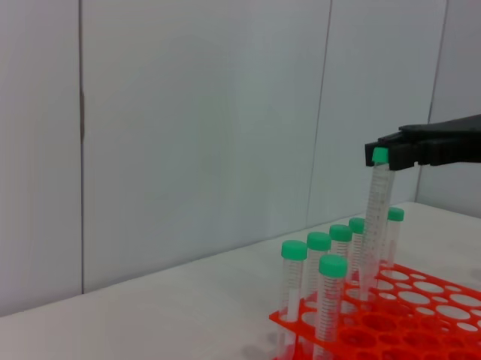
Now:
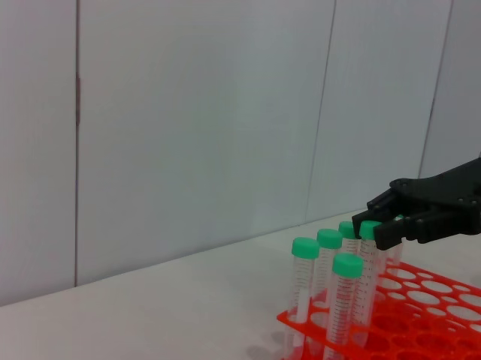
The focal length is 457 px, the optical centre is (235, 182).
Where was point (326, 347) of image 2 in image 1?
[315, 345]
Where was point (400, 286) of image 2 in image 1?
[391, 287]
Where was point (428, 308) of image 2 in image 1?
[417, 308]
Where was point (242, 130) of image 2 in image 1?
[241, 138]
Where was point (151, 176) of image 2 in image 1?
[152, 184]
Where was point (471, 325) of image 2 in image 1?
[458, 324]
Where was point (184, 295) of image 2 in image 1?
[185, 299]
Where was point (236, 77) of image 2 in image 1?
[233, 88]
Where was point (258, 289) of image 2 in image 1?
[256, 292]
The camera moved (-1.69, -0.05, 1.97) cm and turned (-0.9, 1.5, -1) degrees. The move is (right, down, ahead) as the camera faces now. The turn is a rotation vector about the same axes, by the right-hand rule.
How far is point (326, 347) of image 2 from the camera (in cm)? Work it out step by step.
In image 1: (315, 345)
Lens distortion: small
With the camera's turn undone = (315, 345) rotated by (0.9, -1.5, 1) degrees = (300, 338)
Disparity in x = 300 - 326 = -26 px
Pixels from centre = 300 - 235 = 65 px
Depth = (focal length · move right - pixels from centre · move ahead) / disparity = (457 · (-1.69) - 65 · 1.97) / (-26) = (-772.33 - 128.05) / (-26) = -900.38 / (-26) = 34.6 cm
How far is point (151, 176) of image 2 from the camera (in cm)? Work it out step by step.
In image 1: (152, 184)
Lens distortion: small
With the camera's turn undone = (152, 184) rotated by (0.9, -1.5, 1) degrees = (140, 175)
Disparity in x = 140 - 151 = -11 px
Pixels from centre = 140 - 235 = -95 px
Depth = (focal length · move right - pixels from centre · move ahead) / disparity = (457 · (-1.69) - (-95) · 1.97) / (-11) = (-772.33 - (-187.15)) / (-11) = -585.18 / (-11) = 53.2 cm
